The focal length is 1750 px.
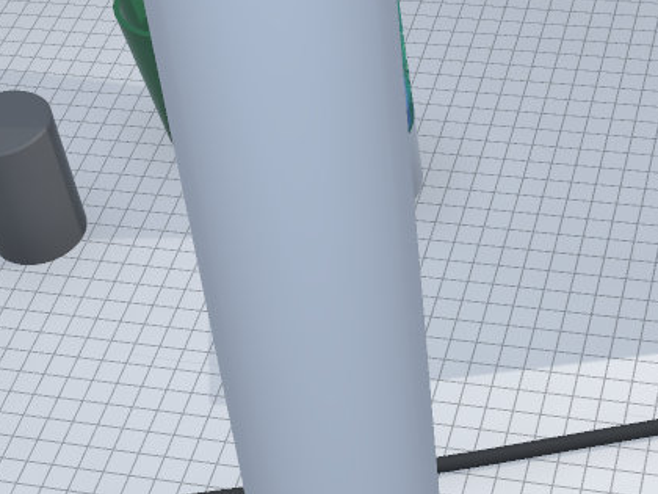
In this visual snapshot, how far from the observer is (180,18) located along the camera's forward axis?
274mm

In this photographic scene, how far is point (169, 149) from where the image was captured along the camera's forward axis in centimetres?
89.5

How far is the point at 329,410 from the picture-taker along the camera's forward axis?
13.07 inches

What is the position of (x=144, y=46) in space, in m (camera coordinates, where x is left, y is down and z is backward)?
(0.087, -0.095, -0.832)

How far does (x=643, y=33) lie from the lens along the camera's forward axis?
2.980 ft

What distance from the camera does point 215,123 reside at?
0.941ft

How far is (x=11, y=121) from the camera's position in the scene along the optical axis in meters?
0.813

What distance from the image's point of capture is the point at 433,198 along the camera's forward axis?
0.843 metres

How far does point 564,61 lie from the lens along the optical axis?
0.901 m

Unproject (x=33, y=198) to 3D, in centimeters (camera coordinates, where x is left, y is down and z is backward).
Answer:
(13.7, -2.3, -82.0)

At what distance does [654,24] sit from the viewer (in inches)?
35.92
